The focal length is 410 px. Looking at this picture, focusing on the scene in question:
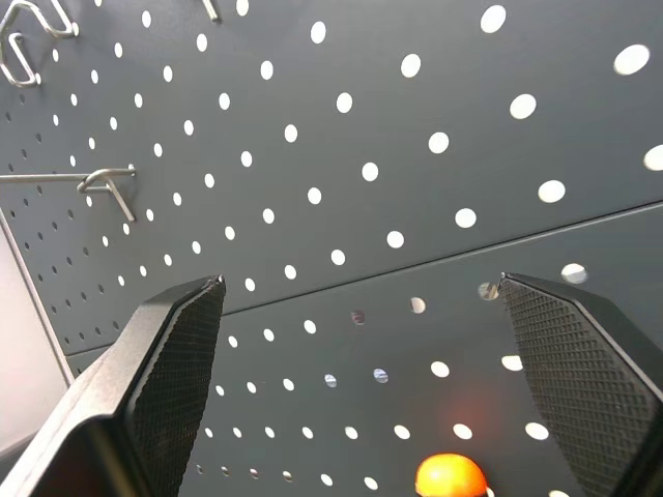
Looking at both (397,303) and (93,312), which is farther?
(93,312)

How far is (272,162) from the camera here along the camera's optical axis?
16.1 centimetres

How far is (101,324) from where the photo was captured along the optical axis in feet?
0.864

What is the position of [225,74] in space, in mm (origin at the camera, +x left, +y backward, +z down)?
(42, -161, -70)

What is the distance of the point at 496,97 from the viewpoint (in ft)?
0.383

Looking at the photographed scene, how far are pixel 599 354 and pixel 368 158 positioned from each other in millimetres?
94

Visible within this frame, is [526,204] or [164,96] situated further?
[164,96]

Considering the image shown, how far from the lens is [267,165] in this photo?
16.3cm

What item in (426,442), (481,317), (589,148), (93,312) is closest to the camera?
(589,148)

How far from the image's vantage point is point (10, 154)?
0.264m

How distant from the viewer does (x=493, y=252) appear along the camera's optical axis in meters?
0.127

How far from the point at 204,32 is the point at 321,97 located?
0.059 m

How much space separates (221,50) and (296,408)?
6.22 inches

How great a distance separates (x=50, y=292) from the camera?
288 mm

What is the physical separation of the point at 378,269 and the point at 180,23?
0.420 feet

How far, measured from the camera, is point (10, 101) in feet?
0.806

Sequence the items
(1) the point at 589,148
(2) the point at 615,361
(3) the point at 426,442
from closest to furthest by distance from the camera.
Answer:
(2) the point at 615,361
(1) the point at 589,148
(3) the point at 426,442

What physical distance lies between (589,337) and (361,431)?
124 millimetres

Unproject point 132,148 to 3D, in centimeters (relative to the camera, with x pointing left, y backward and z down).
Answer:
(9.8, -19.9, -5.0)

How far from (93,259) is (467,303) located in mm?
220

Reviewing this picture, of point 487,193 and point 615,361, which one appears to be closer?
point 615,361

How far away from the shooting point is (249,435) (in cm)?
21.5

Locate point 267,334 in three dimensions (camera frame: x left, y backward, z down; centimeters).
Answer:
(2.9, -18.7, 3.9)
